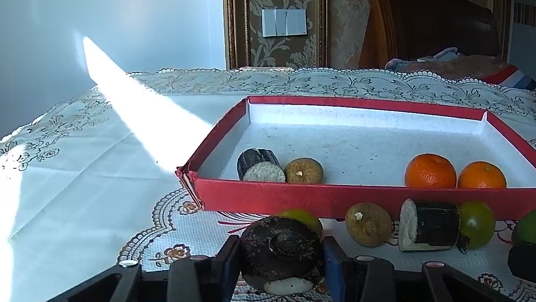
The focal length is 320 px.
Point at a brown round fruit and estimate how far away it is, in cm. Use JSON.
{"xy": [369, 223], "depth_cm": 18.9}
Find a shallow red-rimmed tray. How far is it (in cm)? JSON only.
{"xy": [364, 142], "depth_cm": 33.6}
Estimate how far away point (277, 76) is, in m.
0.620
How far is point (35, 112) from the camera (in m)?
0.677
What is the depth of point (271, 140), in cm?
34.3
